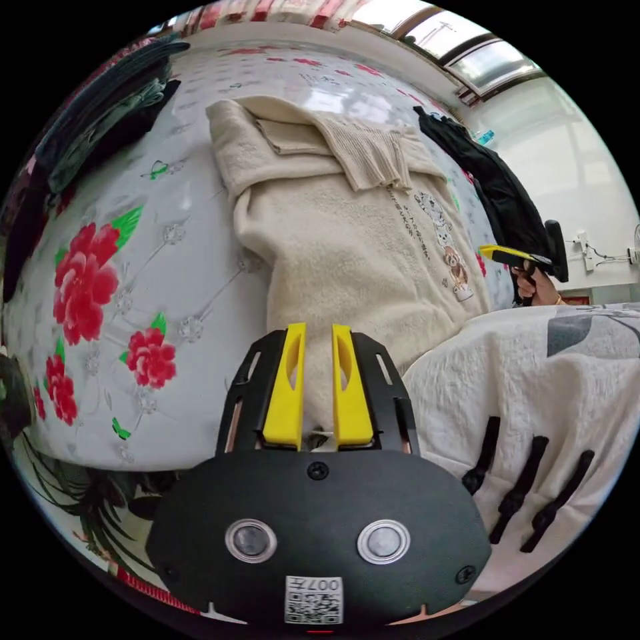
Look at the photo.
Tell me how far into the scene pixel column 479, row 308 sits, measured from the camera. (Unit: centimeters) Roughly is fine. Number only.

36

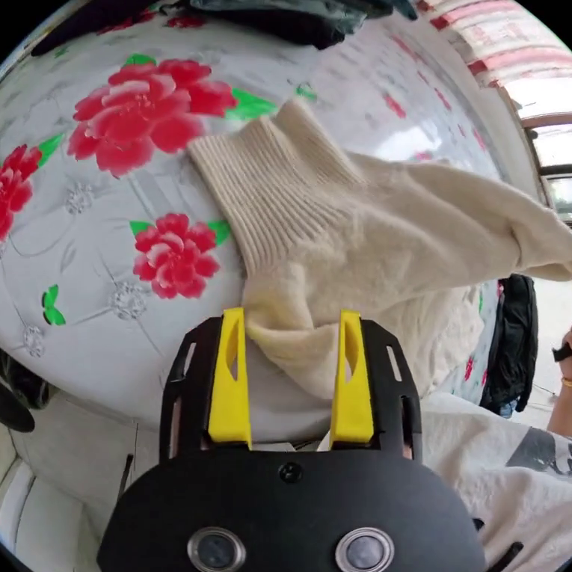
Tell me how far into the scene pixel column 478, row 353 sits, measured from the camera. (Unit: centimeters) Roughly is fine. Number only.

48

